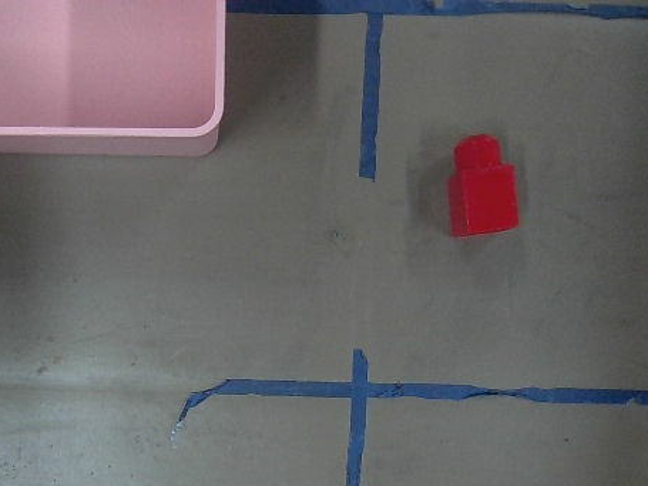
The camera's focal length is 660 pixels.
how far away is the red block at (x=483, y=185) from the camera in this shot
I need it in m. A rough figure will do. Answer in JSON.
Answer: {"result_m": 0.39}
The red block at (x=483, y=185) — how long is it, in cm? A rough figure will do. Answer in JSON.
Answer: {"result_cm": 6}
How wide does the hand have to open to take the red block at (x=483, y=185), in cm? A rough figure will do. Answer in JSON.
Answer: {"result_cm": 4}
